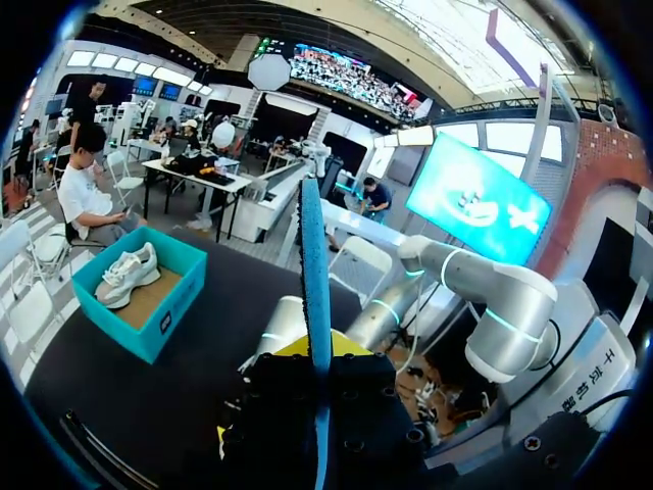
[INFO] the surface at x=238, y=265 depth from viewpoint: 86 centimeters
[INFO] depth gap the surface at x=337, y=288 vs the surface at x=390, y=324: 51 centimeters
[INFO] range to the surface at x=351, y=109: 571 centimeters
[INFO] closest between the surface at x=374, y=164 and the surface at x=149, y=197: the surface at x=149, y=197
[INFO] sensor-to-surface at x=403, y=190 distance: 515 centimeters
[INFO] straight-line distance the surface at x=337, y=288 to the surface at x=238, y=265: 47 centimeters
